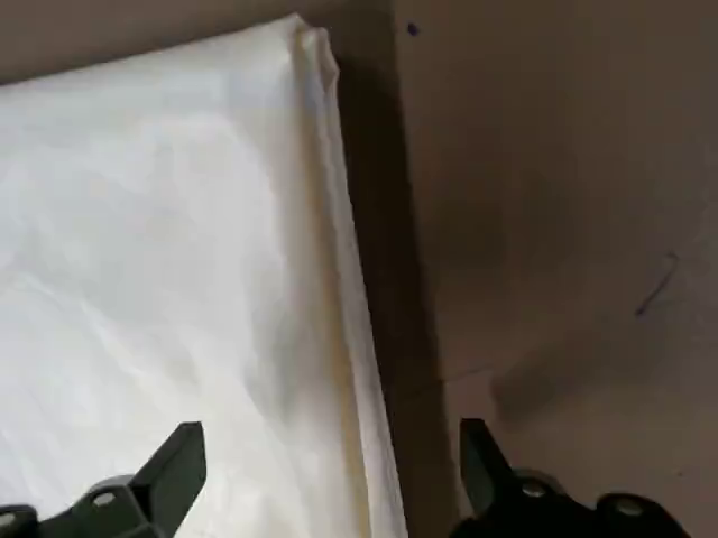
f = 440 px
Comparing pixel (336,167) with pixel (329,480), the object at greater depth is pixel (329,480).
From the lens, pixel (223,278) is about 0.142 metres away.
The distance from the camera to pixel (546,353) is 0.139 metres.
